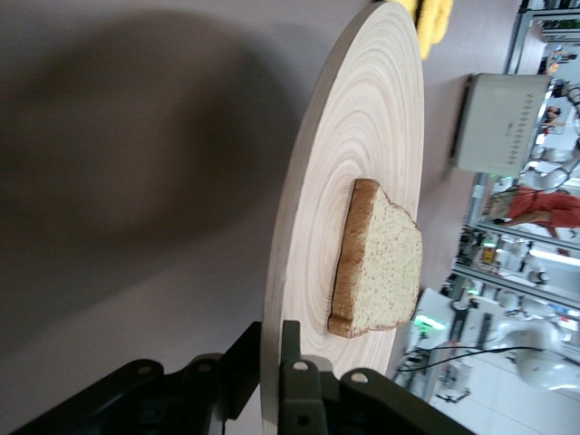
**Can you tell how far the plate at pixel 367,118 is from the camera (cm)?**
23 cm.

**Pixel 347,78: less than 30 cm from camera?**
Yes.

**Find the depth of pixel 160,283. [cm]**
22 cm.

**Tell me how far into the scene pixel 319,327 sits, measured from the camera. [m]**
0.23 m.

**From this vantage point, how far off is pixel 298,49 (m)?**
0.28 m.

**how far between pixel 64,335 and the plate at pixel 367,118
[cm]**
22 cm.

